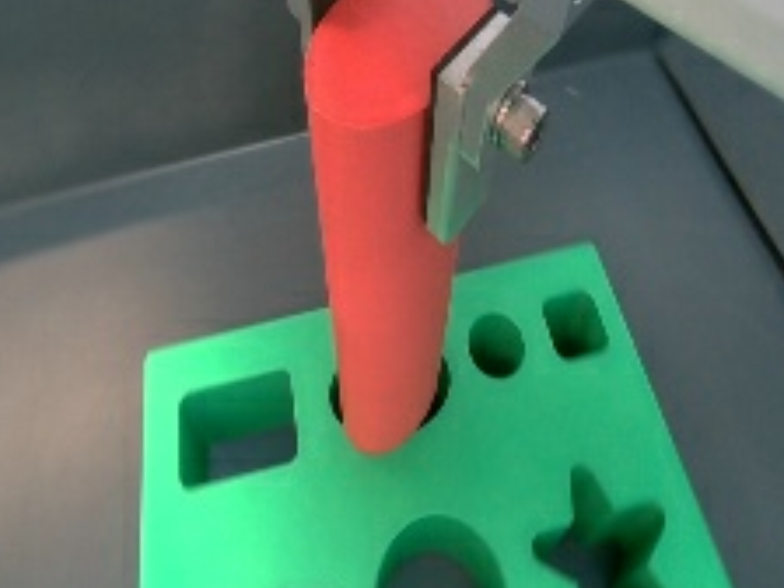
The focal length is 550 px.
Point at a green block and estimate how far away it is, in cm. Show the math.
Pixel: (551, 439)
Endpoints: (145, 479), (684, 479)
Apparent size = 684 - 145 = 539 px
Physical size ~ 23.3 cm
Distance = focal length * physical size / apparent size = 550 * 23.3 / 539 = 23.8 cm
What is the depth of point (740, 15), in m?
0.064
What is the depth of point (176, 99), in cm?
35.8
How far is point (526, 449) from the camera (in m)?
0.239
